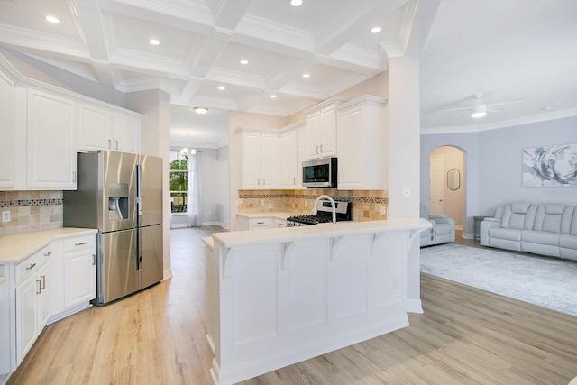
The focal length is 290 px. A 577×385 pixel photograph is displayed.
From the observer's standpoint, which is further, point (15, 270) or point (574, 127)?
point (574, 127)

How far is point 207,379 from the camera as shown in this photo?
6.88 ft

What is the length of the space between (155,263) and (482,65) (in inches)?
204

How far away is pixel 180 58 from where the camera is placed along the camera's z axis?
141 inches

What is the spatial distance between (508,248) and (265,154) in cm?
547

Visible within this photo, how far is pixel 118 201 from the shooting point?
12.1ft

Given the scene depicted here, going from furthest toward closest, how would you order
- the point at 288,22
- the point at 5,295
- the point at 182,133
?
the point at 182,133, the point at 288,22, the point at 5,295

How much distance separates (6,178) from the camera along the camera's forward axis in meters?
2.68

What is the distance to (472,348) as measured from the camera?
2510mm

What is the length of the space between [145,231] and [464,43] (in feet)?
14.8

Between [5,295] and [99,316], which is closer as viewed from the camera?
[5,295]

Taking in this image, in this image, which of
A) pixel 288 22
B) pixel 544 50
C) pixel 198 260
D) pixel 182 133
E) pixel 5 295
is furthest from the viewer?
pixel 182 133

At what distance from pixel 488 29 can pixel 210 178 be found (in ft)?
29.0

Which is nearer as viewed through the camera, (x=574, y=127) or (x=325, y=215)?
(x=325, y=215)

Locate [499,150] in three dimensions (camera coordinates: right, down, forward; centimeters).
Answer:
(518, -104, 719)

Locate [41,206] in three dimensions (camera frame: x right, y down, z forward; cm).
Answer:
(-280, 15, 334)

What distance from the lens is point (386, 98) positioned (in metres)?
3.52

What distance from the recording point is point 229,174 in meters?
5.42

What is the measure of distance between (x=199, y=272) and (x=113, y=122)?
101 inches

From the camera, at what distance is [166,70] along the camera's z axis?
11.9 ft

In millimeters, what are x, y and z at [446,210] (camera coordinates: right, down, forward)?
(5084, 579, 9438)

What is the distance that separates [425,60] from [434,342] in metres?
3.27

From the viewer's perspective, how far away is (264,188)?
5430 millimetres
